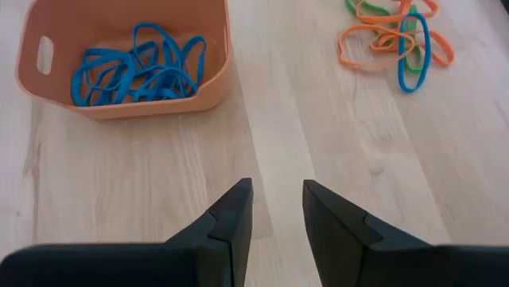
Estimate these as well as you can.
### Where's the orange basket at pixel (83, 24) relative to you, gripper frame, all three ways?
Left: 16.6 centimeters, then up: 7.7 centimeters, then forward: 15.9 centimeters

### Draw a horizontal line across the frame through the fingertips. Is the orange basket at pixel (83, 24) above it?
Yes

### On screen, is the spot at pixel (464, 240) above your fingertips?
No

